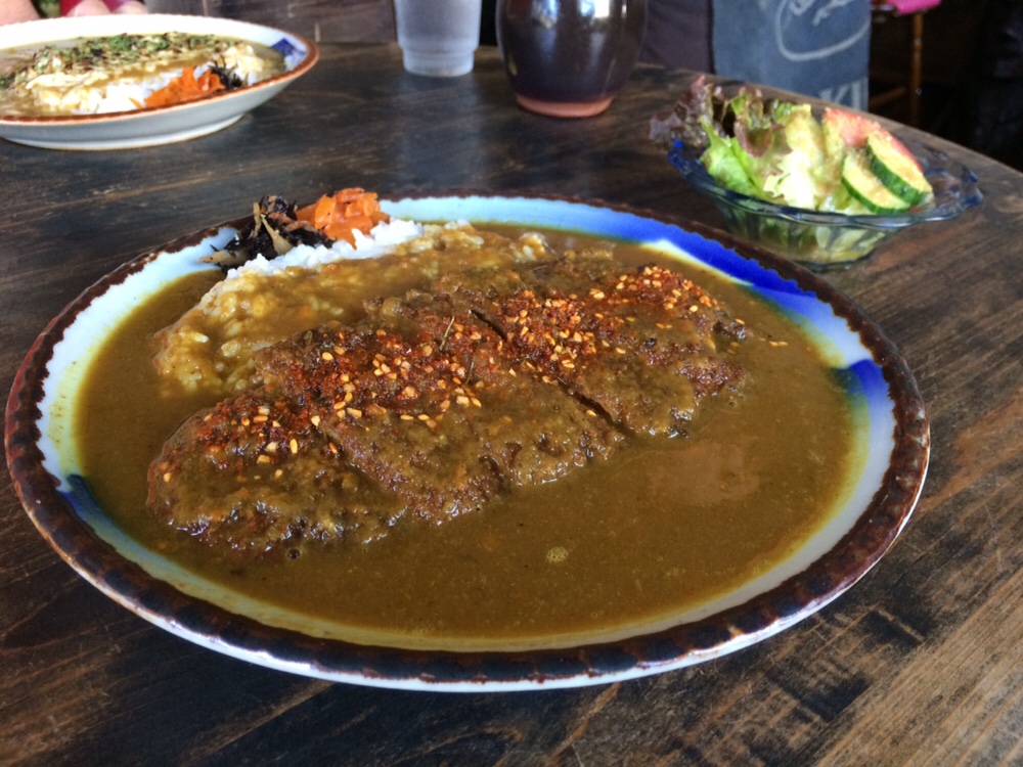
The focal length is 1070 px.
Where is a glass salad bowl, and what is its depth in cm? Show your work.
Pixel: (831, 228)
Endpoints: (723, 216), (981, 197)
Size in the image = sqrt((981 - 723)^2 + (216 - 197)^2) = 259 px
True size: about 10.0 cm
Distance from the camera = focal length * true size / size in the image = 1070 * 10.0 / 259 = 41.3 cm
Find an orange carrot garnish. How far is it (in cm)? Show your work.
Pixel: (344, 214)
Endpoints: (296, 217), (389, 216)
Size in the image = sqrt((389 - 296)^2 + (217 - 216)^2) = 93 px
True size: about 3.5 cm
Distance from the camera = focal length * true size / size in the image = 1070 * 3.5 / 93 = 40.3 cm
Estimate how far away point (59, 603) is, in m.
0.278
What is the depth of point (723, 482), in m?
0.308
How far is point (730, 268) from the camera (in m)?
0.395
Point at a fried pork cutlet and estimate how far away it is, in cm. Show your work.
Pixel: (445, 401)
Endpoints: (150, 495), (727, 315)
Size in the image = sqrt((727 - 150)^2 + (495 - 315)^2) = 604 px
True size: about 18.0 cm
Distance from the camera = focal length * true size / size in the image = 1070 * 18.0 / 604 = 31.9 cm
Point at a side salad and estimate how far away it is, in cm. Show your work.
Pixel: (796, 152)
Endpoints: (655, 118), (931, 191)
Size in the image = sqrt((931 - 655)^2 + (191 - 118)^2) = 285 px
True size: about 11.4 cm
Distance from the camera = focal length * true size / size in the image = 1070 * 11.4 / 285 = 42.8 cm
